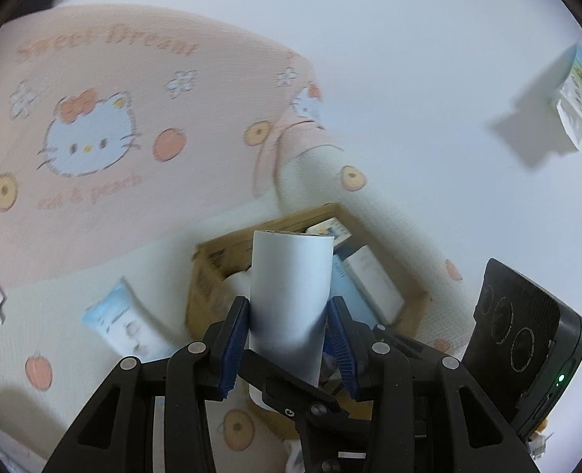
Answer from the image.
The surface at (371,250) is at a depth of 41.4 cm.
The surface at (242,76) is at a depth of 41.3 cm.
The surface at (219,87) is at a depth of 39.4 cm.
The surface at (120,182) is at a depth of 34.8 cm.
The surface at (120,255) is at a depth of 35.0 cm.
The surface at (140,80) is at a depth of 27.9 cm.
